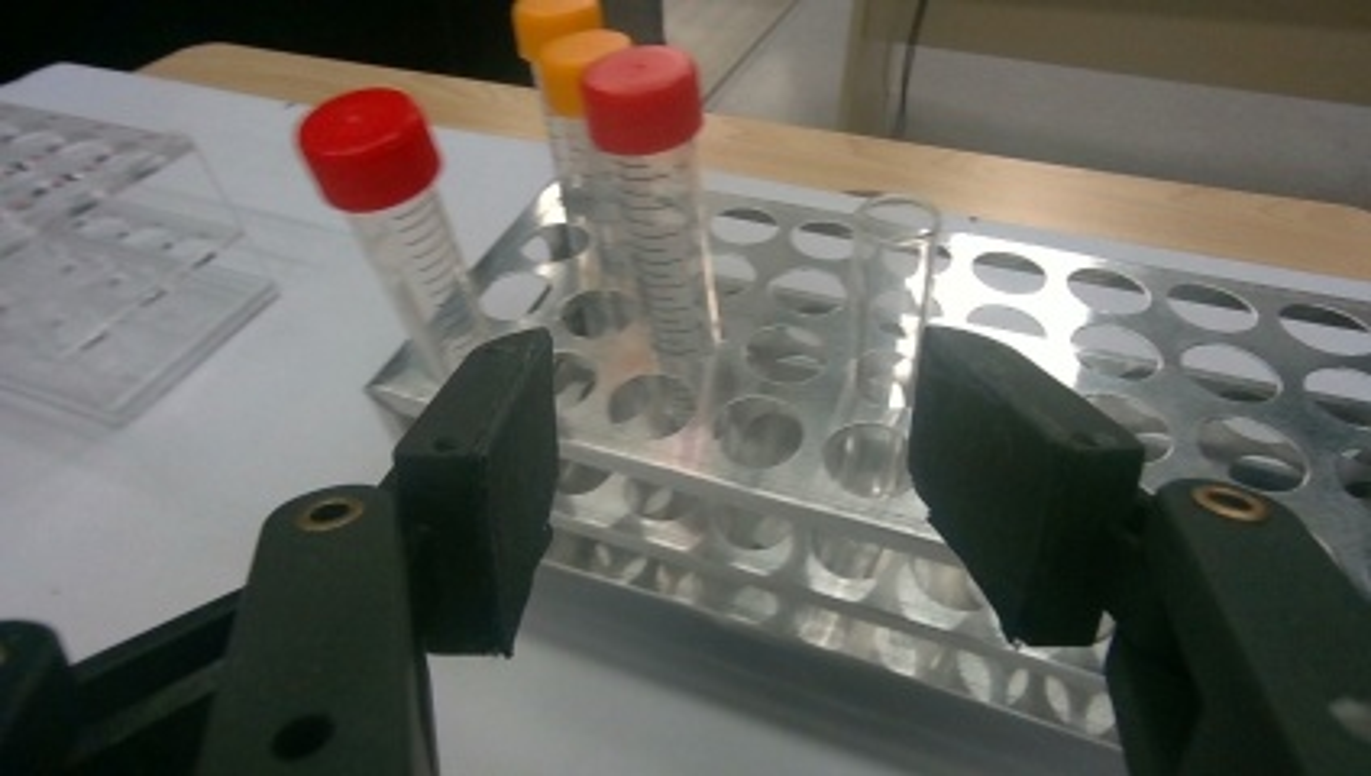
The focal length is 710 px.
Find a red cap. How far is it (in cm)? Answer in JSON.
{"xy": [363, 137], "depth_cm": 11.1}
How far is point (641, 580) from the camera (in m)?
0.18
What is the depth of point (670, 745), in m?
0.17
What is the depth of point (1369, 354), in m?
0.15
